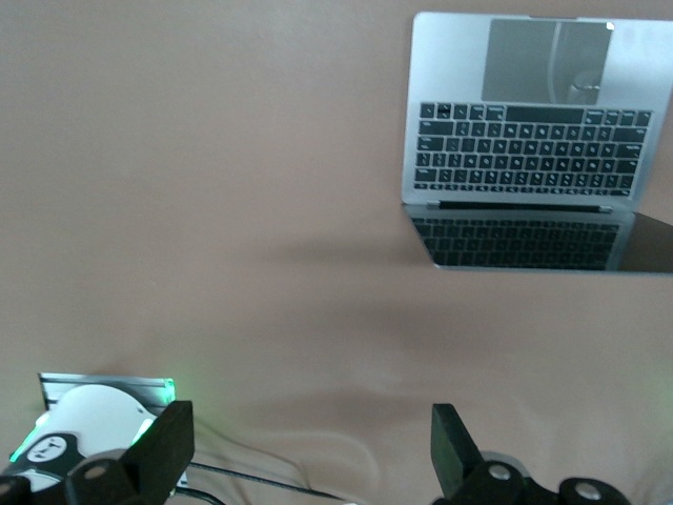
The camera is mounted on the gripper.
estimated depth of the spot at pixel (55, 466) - 47.9 cm
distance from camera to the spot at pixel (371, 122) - 48.3 cm
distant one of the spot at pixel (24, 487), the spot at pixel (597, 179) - The spot at pixel (597, 179)
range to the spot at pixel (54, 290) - 55.2 cm
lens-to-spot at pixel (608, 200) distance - 51.0 cm
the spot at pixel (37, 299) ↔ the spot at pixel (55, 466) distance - 22.0 cm
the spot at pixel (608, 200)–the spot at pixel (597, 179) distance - 3.3 cm
